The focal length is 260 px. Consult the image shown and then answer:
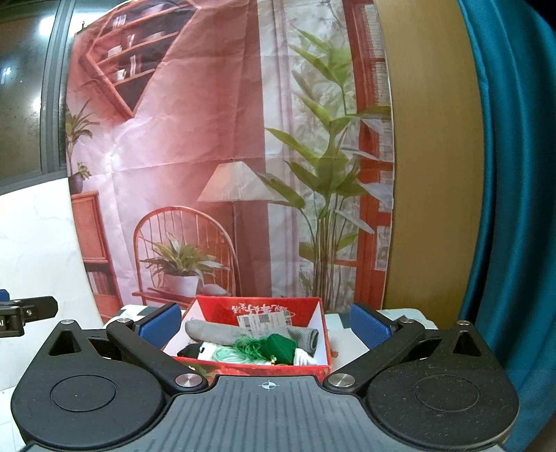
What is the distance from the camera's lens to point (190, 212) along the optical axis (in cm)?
81.2

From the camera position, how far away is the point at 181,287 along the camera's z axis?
0.905 metres

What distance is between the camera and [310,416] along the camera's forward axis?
0.046m

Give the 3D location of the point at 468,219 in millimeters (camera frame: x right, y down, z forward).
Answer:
(559, -65, 553)

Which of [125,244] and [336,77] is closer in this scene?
[336,77]

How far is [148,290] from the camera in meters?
0.938

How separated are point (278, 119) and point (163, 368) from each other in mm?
740

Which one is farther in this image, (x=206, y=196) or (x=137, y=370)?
(x=206, y=196)

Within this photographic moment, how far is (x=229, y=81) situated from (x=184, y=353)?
0.732 meters

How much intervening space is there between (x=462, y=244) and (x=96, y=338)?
0.801 m

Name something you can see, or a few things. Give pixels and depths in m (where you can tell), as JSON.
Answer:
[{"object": "red cardboard box", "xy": [314, 369]}, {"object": "pale green coil", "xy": [225, 355], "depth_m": 0.477}, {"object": "rolled grey cloth", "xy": [222, 333], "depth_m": 0.513}]

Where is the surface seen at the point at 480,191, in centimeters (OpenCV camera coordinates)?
(57.3, -13.8, 51.0)

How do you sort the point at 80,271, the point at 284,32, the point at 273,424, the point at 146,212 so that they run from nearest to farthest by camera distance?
the point at 273,424 < the point at 284,32 < the point at 146,212 < the point at 80,271

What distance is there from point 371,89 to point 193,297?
35.81 inches

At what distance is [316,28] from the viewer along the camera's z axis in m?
0.577

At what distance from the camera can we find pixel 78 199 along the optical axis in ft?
2.808

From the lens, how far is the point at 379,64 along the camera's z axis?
58.6cm

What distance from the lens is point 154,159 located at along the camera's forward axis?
30.42 inches
